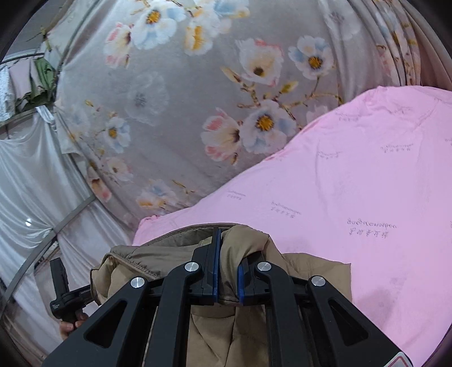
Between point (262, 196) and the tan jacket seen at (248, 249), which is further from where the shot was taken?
point (262, 196)
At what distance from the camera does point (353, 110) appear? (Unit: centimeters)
approximately 44.8 cm
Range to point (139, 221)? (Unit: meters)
approximately 0.949 m
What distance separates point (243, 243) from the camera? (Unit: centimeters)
approximately 9.5 cm
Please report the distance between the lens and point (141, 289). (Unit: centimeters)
approximately 5.8 cm
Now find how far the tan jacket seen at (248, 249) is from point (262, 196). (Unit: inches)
approximately 17.1 in
